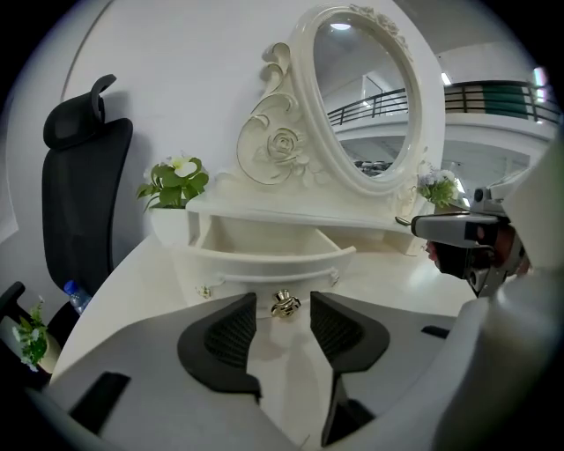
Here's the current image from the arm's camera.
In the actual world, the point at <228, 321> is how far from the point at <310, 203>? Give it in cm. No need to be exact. roughly 29 centimeters
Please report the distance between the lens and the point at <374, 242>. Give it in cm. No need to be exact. 39 centimeters.
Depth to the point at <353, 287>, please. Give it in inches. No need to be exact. About 8 inches from the camera.
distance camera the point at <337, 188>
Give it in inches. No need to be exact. It's roughly 12 inches from the lens.
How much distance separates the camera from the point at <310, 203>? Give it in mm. 307 millimeters.
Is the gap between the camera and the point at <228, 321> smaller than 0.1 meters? Yes
